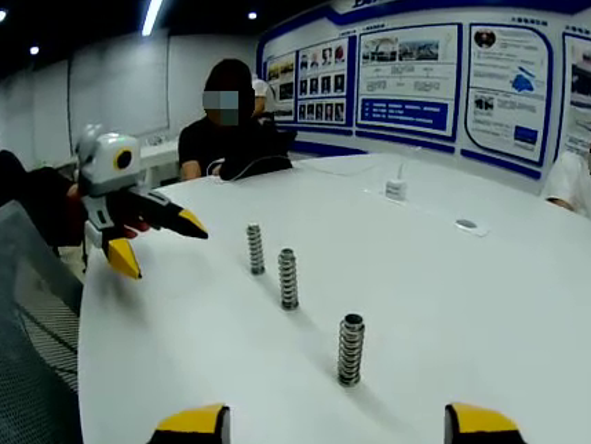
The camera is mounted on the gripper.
distance camera to the spot at pixel (318, 112):
3.39 m
est. distance the spot at pixel (318, 312) to the spot at pixel (318, 112):
3.45 m
the spot at pixel (382, 111) → the spot at pixel (157, 150) length:
2.01 m
the spot at pixel (141, 286) camera depth:
0.31 m
the spot at pixel (157, 150) z-depth:
2.07 m
Euclidean distance the spot at pixel (367, 164) to the spot at pixel (141, 286):
0.83 m
the spot at pixel (318, 312) distance from lens:
0.26 m
